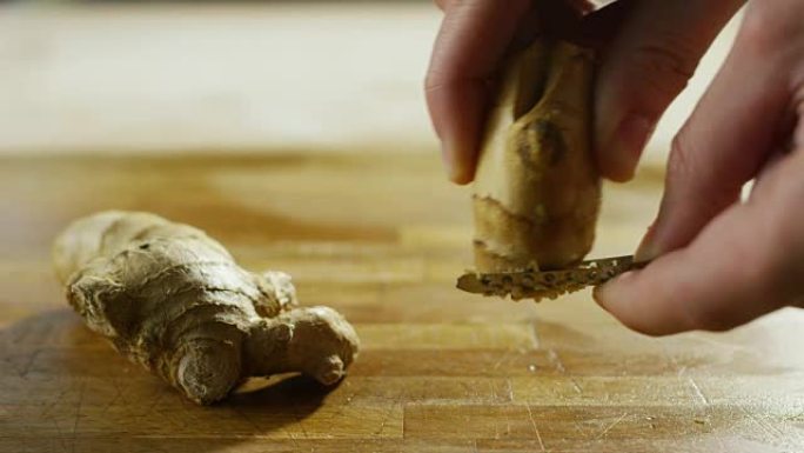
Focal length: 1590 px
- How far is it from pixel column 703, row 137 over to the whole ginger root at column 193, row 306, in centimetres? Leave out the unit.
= 14.4
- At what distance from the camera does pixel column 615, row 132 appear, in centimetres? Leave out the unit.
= 39.7
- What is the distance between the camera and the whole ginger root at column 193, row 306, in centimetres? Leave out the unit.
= 42.8
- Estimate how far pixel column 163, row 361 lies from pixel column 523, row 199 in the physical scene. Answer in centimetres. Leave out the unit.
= 10.7
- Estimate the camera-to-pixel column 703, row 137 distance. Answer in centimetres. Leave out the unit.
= 37.6
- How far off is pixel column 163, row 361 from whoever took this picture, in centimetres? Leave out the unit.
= 42.5
